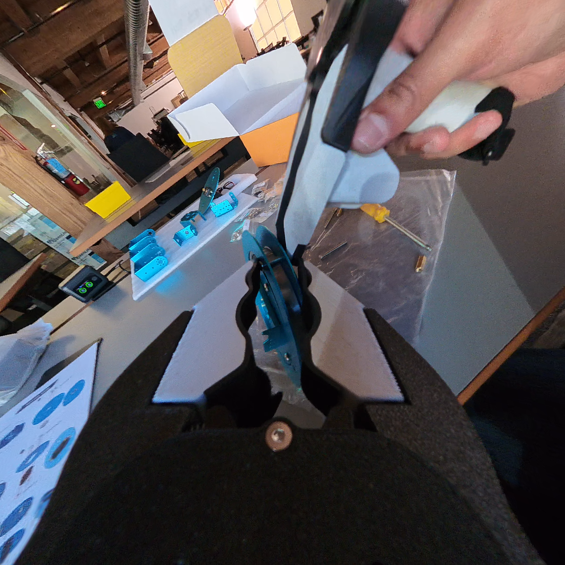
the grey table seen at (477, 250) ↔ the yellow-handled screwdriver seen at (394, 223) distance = 7.7 centimeters
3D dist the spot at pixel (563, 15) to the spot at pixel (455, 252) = 14.4 centimeters
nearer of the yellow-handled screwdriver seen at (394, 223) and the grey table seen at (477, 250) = the grey table
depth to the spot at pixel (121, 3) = 458.5 centimeters
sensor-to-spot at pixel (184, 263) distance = 45.5 centimeters
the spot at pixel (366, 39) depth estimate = 9.1 centimeters
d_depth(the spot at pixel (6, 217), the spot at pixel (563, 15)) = 297.9 centimeters
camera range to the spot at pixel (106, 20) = 464.3 centimeters
